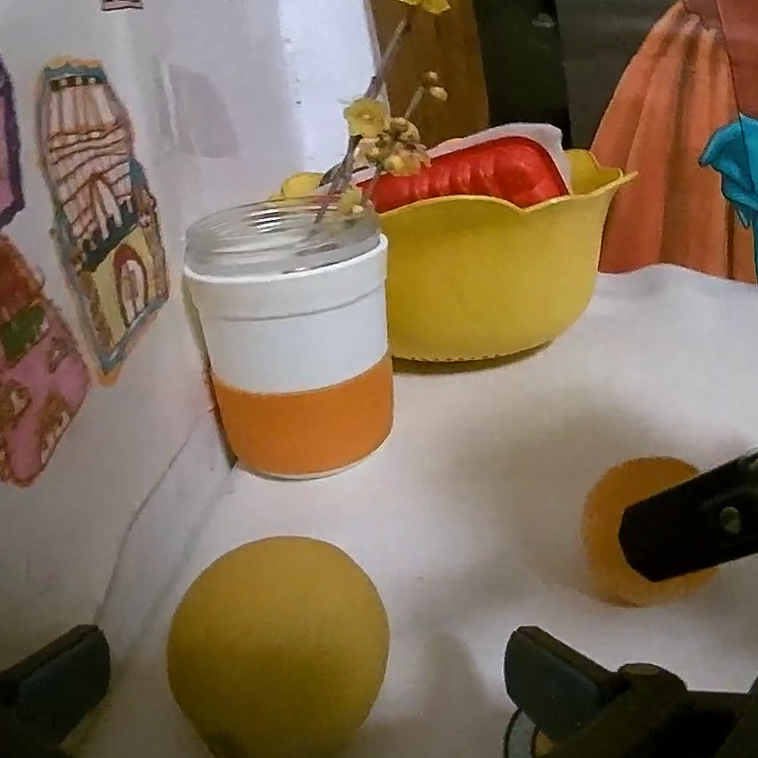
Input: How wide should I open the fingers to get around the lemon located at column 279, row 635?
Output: About 5.6 centimetres across.
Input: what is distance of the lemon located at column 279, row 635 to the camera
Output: 14.2 centimetres, roughly.
